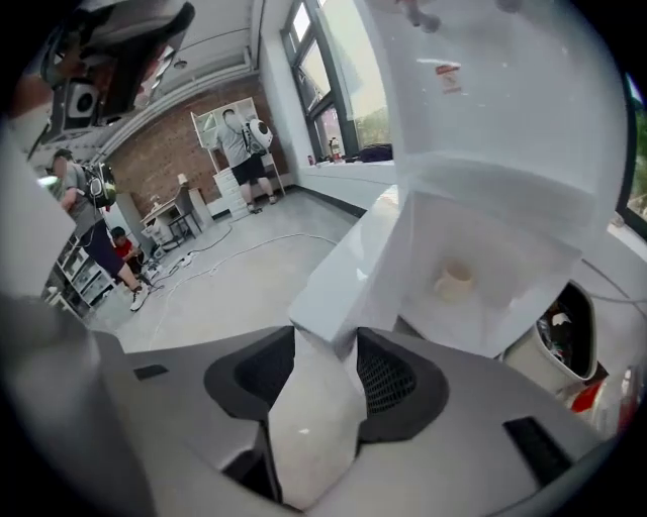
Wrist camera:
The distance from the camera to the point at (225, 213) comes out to 270.7 centimeters.
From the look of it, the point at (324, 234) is 103.3 centimeters from the camera.
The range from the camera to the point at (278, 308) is 62.6 centimeters.
